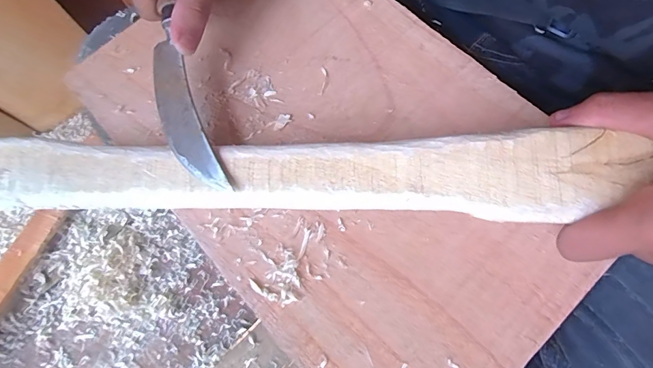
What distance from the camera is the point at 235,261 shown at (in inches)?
9.34

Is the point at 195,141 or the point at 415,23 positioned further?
the point at 415,23

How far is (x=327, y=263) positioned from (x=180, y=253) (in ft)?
0.909

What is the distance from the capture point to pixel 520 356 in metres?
0.212

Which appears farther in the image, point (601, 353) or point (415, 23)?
point (415, 23)

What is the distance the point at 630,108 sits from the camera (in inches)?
7.41

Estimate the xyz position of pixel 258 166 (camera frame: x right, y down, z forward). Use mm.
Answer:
(-38, -10, 230)

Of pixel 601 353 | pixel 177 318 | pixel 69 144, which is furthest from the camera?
pixel 177 318

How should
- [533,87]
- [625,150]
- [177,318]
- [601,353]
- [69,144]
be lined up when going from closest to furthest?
[625,150]
[601,353]
[69,144]
[533,87]
[177,318]

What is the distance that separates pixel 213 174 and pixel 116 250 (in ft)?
0.917

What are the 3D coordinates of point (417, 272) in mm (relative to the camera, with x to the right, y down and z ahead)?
(50, 48, 227)

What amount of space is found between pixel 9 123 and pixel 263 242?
0.383 meters

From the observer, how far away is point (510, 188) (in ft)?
0.671

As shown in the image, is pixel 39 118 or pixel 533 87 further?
pixel 39 118

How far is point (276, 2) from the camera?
0.291 meters

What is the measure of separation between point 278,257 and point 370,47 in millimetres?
150

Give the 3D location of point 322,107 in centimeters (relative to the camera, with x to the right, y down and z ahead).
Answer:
(-0.3, -5.0, 26.2)

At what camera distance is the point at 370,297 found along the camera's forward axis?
0.225m

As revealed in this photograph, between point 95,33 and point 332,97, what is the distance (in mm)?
210

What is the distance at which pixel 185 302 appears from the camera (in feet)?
1.454

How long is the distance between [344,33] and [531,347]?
217 mm

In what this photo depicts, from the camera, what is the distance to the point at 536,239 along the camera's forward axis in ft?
0.745

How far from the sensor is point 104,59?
0.286 meters
